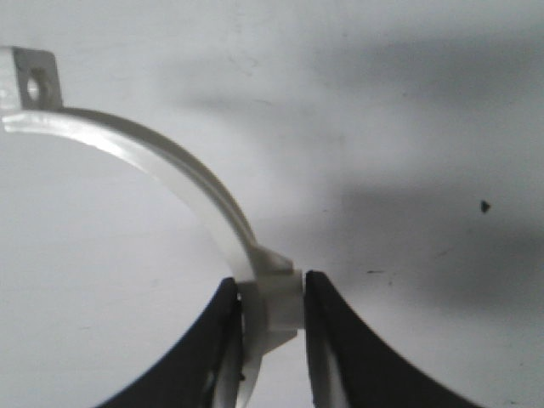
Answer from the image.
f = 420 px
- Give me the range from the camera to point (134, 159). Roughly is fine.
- 10 cm
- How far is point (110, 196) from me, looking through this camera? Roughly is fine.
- 21 cm
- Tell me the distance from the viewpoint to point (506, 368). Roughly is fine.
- 21 cm
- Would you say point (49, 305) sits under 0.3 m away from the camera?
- Yes
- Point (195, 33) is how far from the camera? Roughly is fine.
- 19 cm
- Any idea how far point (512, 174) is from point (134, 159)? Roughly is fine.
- 16 cm
